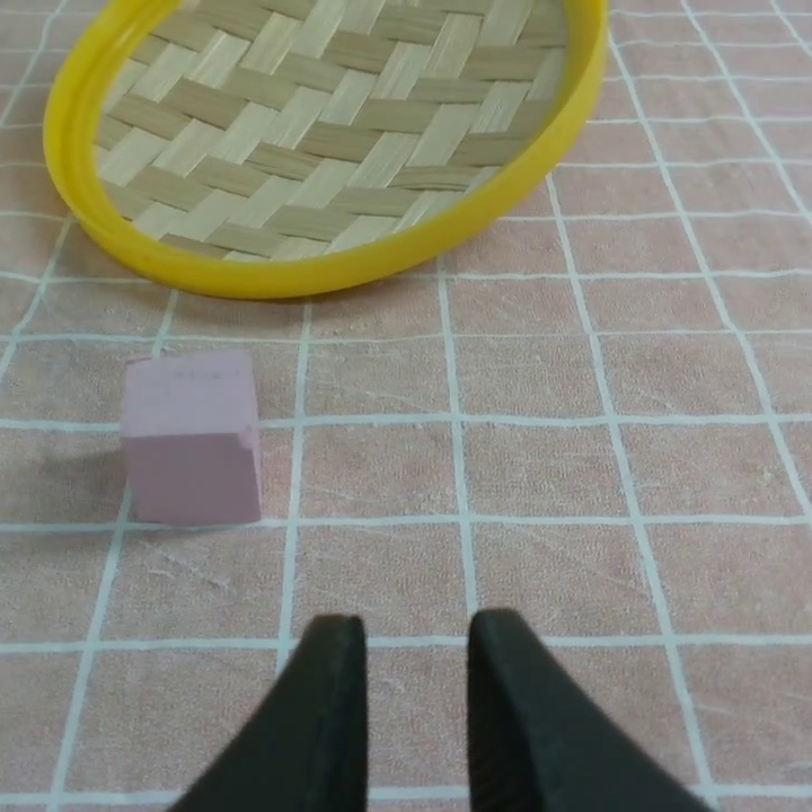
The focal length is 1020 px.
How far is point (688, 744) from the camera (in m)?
0.233
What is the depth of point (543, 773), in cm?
8.0
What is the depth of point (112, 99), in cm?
43.6
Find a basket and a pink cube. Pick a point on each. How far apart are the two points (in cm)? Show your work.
Basket: pixel (291, 139), depth ≈ 41.7 cm
Pink cube: pixel (192, 407), depth ≈ 26.7 cm
Gap in the image plane ≈ 11.3 cm
Depth gap = 41.7 − 26.7 = 15.0 cm
Distance = √(gap in the image plane² + depth gap²) = √(11.3² + 15.0²) = 18.8 cm
